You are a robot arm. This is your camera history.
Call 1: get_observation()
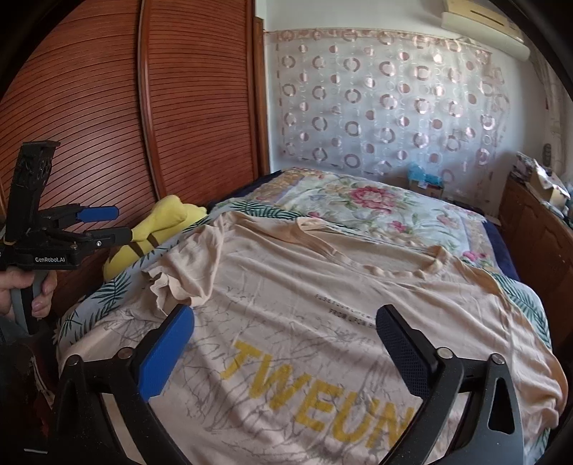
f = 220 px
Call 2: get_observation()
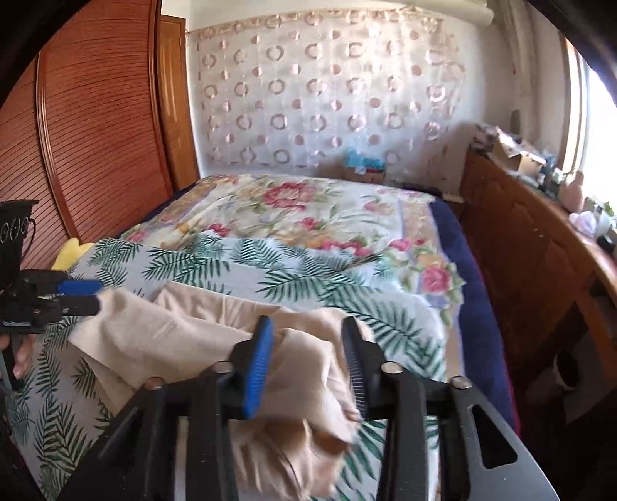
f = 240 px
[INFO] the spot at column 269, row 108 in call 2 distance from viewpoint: 1615 mm
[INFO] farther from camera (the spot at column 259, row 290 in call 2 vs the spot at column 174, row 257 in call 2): the spot at column 174, row 257 in call 2
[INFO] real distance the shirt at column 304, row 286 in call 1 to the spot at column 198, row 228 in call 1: 273 mm
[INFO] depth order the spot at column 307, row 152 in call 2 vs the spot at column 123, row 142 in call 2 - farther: the spot at column 307, row 152 in call 2
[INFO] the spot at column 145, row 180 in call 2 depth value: 986 mm
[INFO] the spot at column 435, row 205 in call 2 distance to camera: 1080 mm
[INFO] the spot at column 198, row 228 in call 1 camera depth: 450 mm
